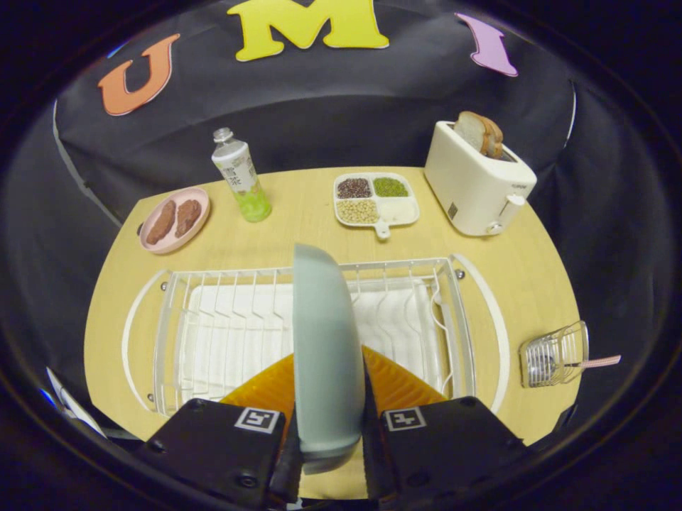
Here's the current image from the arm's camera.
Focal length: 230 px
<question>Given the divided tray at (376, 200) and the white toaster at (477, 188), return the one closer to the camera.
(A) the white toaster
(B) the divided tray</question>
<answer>A</answer>
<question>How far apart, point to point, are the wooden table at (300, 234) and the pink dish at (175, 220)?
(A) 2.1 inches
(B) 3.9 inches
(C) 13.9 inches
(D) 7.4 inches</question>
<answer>C</answer>
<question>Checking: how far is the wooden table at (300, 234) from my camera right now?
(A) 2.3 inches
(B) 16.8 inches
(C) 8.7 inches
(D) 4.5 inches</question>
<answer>B</answer>
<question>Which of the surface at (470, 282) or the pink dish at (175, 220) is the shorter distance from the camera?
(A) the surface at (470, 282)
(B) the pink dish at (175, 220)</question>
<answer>A</answer>
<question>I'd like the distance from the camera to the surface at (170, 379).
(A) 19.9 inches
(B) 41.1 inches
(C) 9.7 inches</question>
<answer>C</answer>
